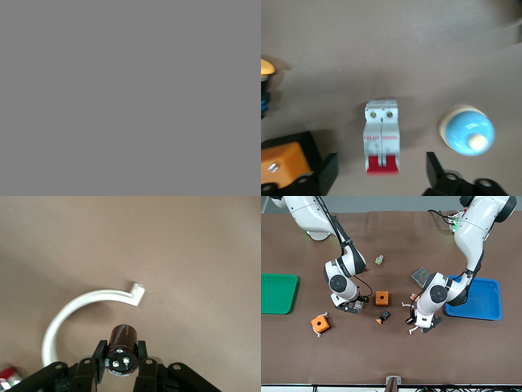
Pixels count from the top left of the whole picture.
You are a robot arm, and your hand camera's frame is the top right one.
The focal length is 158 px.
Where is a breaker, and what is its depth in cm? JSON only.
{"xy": [381, 139], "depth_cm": 15.4}
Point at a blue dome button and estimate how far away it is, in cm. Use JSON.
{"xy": [467, 135], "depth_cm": 18.5}
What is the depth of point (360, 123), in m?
0.218
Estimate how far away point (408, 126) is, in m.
0.221
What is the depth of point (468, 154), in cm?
19.3
